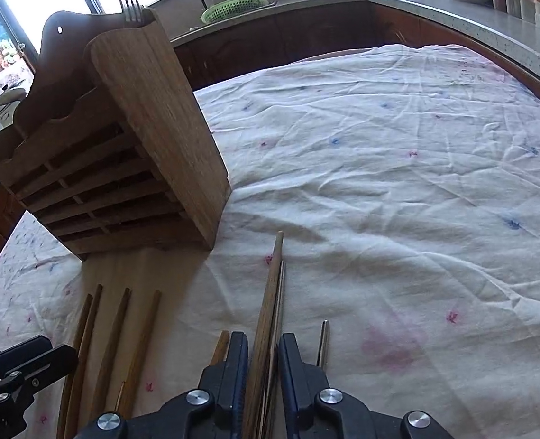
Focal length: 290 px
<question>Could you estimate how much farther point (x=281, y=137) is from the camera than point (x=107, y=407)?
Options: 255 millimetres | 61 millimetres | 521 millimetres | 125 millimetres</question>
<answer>125 millimetres</answer>
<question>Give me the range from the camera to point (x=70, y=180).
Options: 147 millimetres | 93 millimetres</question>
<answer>147 millimetres</answer>
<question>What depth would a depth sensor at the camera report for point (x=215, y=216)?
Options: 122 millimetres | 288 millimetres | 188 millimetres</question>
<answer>188 millimetres</answer>
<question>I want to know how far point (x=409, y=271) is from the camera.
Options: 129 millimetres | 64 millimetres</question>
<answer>129 millimetres</answer>
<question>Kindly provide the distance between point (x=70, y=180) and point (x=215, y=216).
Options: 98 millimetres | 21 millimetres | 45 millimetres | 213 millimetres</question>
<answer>98 millimetres</answer>
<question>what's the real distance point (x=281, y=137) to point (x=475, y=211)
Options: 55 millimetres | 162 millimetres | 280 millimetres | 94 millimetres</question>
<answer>162 millimetres</answer>
